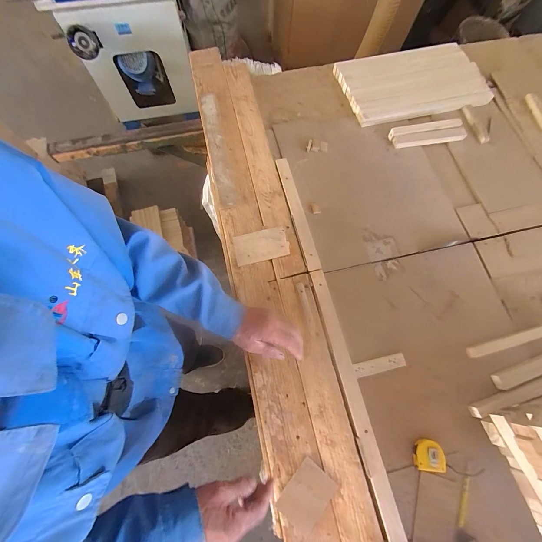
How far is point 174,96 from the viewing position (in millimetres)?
1434

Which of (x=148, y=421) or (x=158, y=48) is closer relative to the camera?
(x=148, y=421)

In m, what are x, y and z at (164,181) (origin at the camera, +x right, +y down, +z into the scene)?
(-0.676, -0.566, 1.653)

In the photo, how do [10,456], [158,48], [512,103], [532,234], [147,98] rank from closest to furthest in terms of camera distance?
[10,456], [532,234], [512,103], [158,48], [147,98]

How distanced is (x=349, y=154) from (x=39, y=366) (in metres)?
0.827

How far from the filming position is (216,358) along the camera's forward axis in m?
1.305

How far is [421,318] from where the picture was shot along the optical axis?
62.9 centimetres

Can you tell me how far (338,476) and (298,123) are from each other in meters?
0.902

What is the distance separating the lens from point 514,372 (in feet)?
1.875

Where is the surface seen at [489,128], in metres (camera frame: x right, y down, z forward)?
(0.661, -0.431, 0.789)

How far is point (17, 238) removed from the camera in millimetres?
226

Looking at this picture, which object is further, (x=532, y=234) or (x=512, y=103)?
(x=512, y=103)

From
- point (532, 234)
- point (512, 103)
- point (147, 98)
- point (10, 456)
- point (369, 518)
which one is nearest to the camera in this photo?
point (10, 456)

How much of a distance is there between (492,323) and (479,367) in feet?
0.392

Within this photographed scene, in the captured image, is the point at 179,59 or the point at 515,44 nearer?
the point at 515,44

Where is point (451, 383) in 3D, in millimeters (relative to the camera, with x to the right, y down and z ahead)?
(405, 252, 585)

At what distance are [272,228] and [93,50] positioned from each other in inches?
48.64

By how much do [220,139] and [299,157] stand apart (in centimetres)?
23.5

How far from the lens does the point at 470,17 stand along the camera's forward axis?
59.76 inches

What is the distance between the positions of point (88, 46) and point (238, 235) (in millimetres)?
1199

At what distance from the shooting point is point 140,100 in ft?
4.657

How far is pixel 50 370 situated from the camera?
18.1cm

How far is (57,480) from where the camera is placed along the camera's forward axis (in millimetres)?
225
